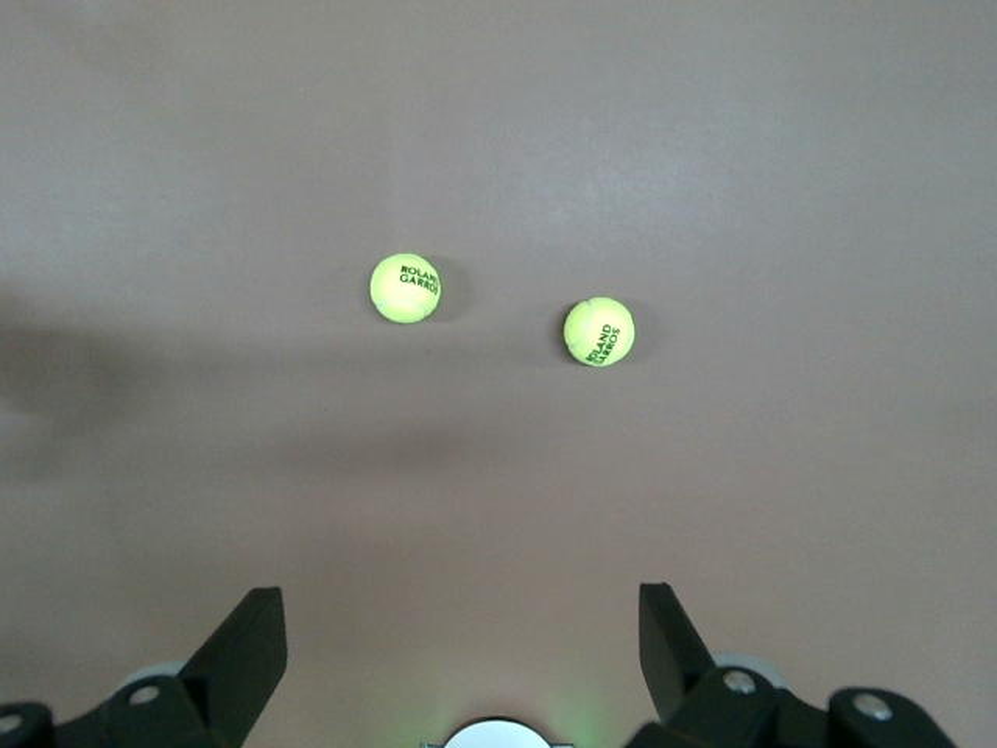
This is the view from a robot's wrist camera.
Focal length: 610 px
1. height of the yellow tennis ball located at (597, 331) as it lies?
6.2 centimeters
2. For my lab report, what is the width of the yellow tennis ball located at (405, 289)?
6.5 centimeters
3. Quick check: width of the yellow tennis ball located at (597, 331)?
6.7 centimeters
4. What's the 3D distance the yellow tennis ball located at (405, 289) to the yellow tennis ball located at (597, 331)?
18.5 centimeters
